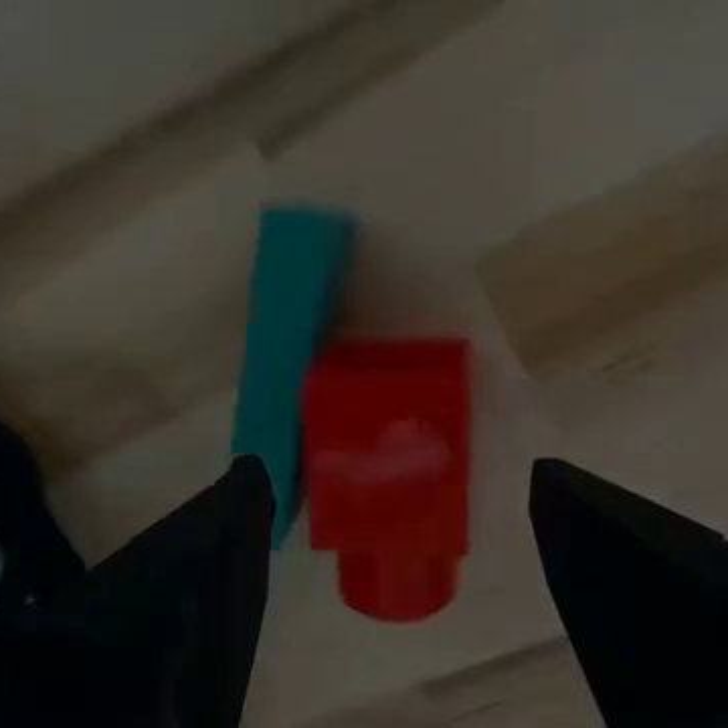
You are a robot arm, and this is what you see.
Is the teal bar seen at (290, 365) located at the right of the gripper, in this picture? No
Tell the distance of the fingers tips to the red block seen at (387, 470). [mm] Something like 18 mm.
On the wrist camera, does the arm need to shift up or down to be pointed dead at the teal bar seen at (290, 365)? Shift up.
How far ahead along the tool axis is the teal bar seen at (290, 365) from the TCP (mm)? Approx. 28 mm.
